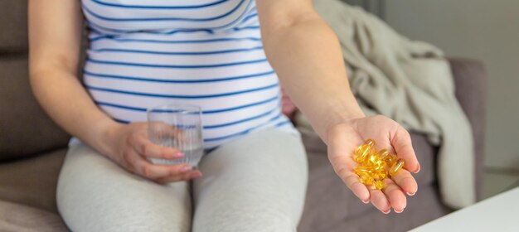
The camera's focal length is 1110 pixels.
* **the glass of water at <177, 132> distance from lens:** 5 ft
* **distance from camera to the spot at <38, 59>:** 6 ft
* **depth reading for the spot at <201, 176>:** 5 ft
